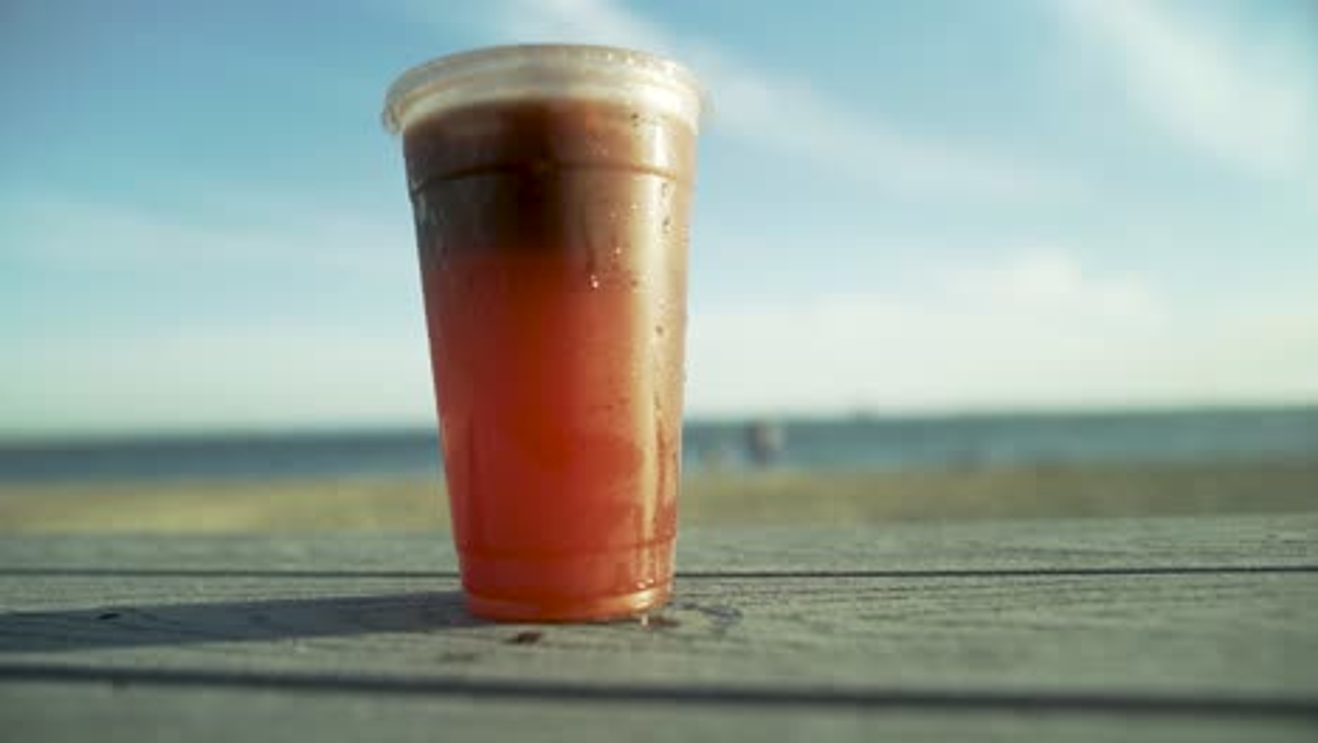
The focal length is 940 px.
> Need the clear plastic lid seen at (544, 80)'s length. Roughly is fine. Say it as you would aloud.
nine centimetres
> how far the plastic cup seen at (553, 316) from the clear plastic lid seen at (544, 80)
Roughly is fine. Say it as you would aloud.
seven centimetres
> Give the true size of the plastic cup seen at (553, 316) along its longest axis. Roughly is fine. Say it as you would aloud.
seventeen centimetres
